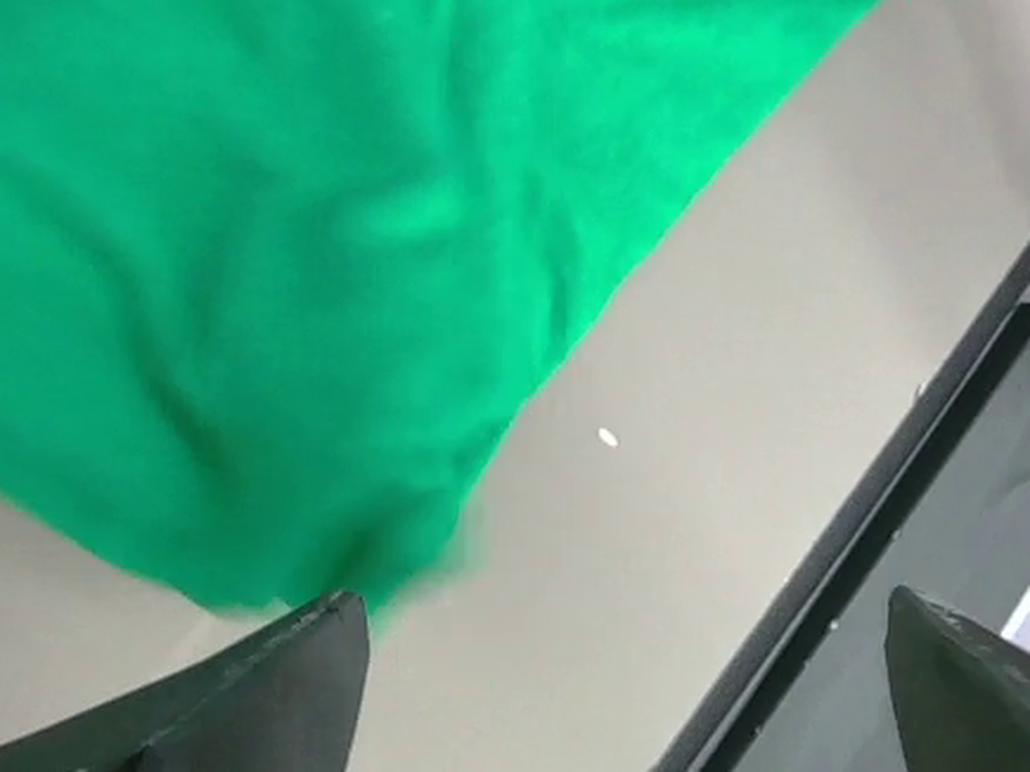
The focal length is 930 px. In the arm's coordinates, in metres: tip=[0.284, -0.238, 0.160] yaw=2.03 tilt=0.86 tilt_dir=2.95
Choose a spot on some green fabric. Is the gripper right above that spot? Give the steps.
Green fabric: at (237, 219)
Going straight down, the gripper lands at: (351, 477)
Offset right in the image ≈ -0.024 m
Offset up in the image ≈ 0.068 m
Image right, in the arm's axes = (cos(yaw), sin(yaw)) = (cos(2.03), sin(2.03)) = (-0.443, 0.896)
Image up, in the arm's axes = (-sin(yaw), cos(yaw)) = (-0.896, -0.443)
Move = offset right × image right + offset up × image up = -0.024 × (-0.443, 0.896) + 0.068 × (-0.896, -0.443) = (-0.050, -0.052) m
Goal = tip + move = (0.284, -0.238) + (-0.050, -0.052) = (0.234, -0.290) m
Length of the move = √((-0.050)² + (-0.052)²) = 0.072 m
Lined up (within 0.02 m)? 0.072 ≥ 0.02, so no
